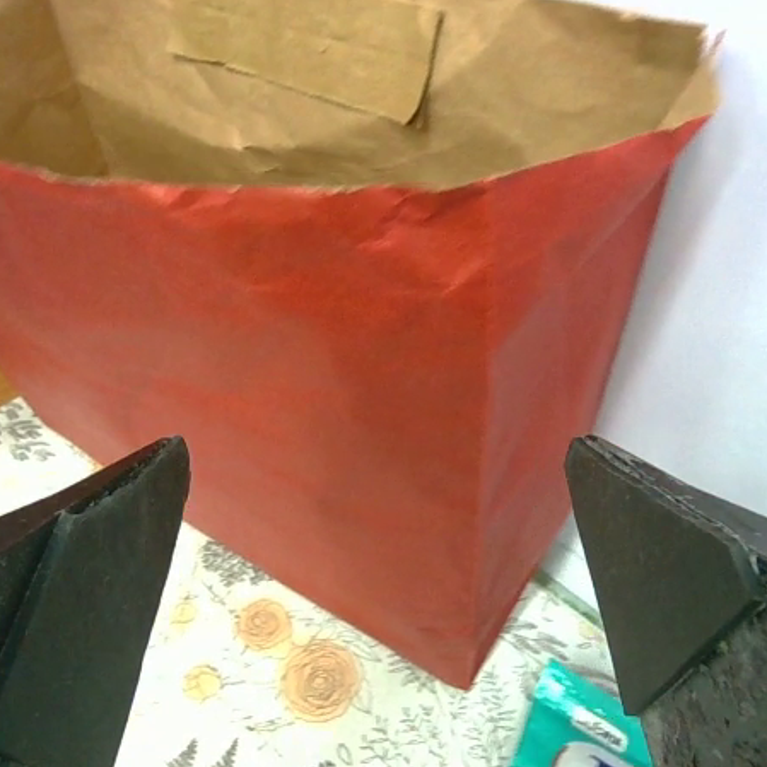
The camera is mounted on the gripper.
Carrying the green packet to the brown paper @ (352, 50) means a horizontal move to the left in the frame.
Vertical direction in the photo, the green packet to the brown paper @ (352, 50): up.
